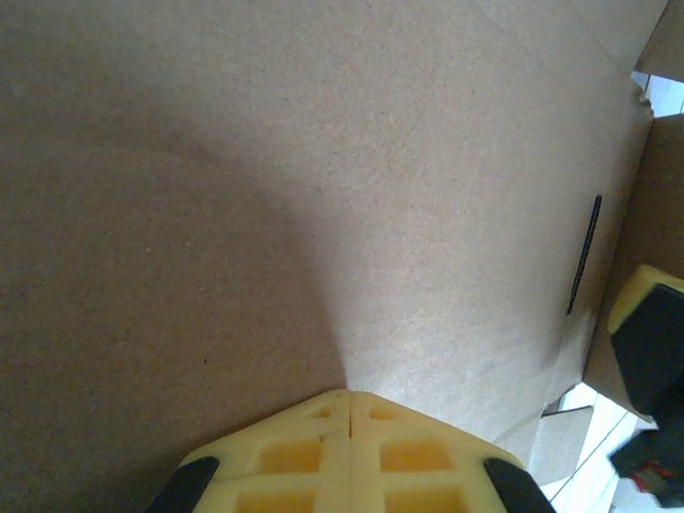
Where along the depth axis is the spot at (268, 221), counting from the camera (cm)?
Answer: It's roughly 7.1 cm from the lens.
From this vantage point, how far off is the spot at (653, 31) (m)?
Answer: It's roughly 0.186 m from the lens.
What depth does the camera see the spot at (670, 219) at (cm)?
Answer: It's about 21.5 cm away.
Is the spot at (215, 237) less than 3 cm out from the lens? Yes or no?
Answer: No
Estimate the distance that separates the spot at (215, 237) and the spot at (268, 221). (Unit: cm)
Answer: Approximately 1.0 cm.
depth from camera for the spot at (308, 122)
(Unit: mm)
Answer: I'd say 72 mm.
